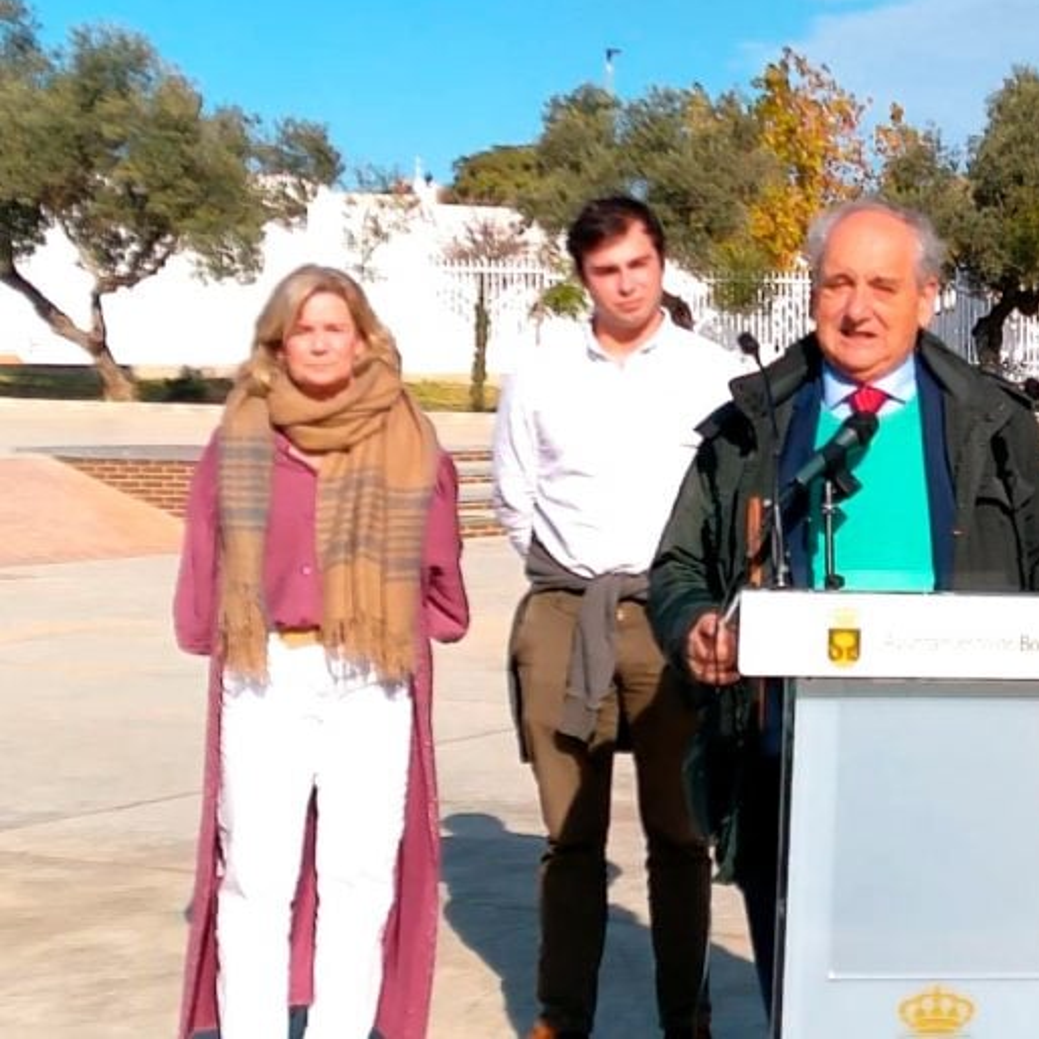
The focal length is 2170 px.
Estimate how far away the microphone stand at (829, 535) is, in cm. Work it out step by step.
Edge pixels: (832, 481), (834, 591)
Real size across the line of sight ≈ 16.0 cm
Size in the image = √((834 − 832)² + (591 − 481)²) = 110 px
Distance = focal length × real size ÷ size in the image = 2170 × 16.0 ÷ 110 = 315.6 cm
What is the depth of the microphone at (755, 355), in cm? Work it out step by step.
Edge pixels: (747, 329), (786, 584)
Real size across the line of sight ≈ 39.7 cm
Size in the image = √((786 − 747)² + (584 − 329)²) = 258 px
Distance = focal length × real size ÷ size in the image = 2170 × 39.7 ÷ 258 = 333.9 cm
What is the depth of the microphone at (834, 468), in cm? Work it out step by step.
Edge pixels: (875, 414), (785, 513)
Real size across the line of sight ≈ 19.9 cm
Size in the image = √((875 − 785)² + (513 − 414)²) = 134 px
Distance = focal length × real size ÷ size in the image = 2170 × 19.9 ÷ 134 = 322.3 cm
